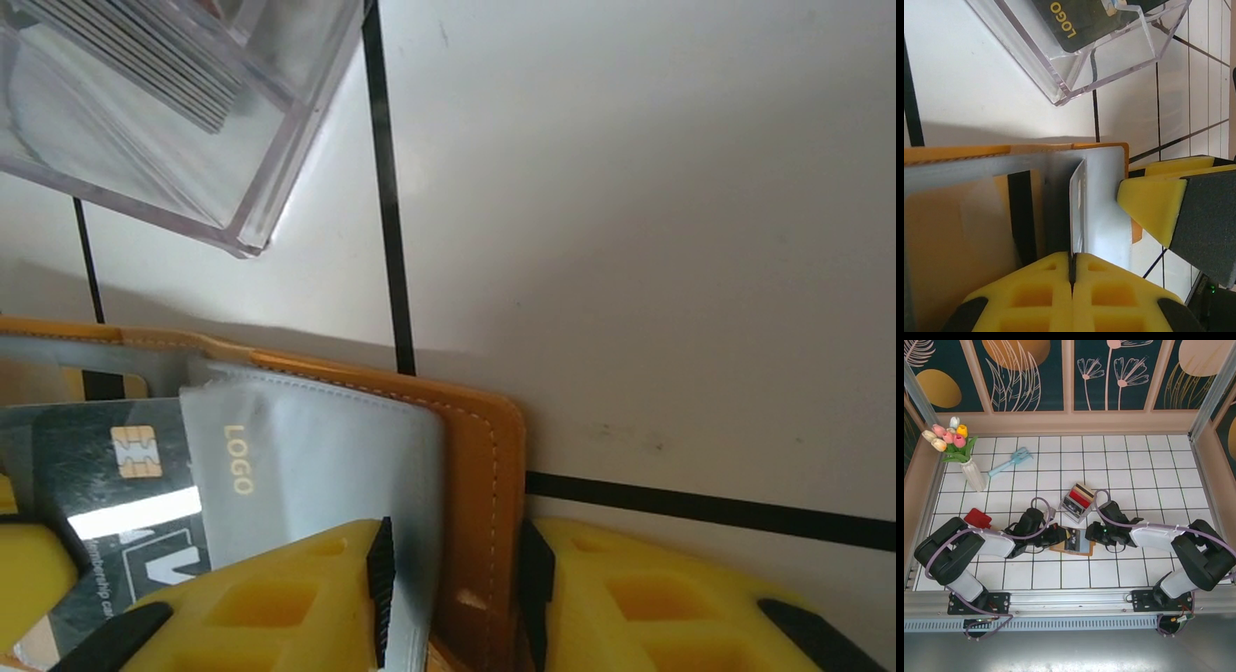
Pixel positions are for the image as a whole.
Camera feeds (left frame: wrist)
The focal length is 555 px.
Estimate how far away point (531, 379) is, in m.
0.086
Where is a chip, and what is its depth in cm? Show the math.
Location: (137, 453)
Edge pixels: (132, 427), (141, 477)
Span in pixels = √((141 − 132)² + (477 − 427)²) = 51 px
True span ≈ 1.0 cm
Depth = focal length × true span ÷ span in pixels = 555 × 1.0 ÷ 51 = 10.9 cm
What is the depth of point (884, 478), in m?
0.065
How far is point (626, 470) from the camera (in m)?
0.081
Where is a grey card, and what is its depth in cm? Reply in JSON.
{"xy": [322, 462], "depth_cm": 9.9}
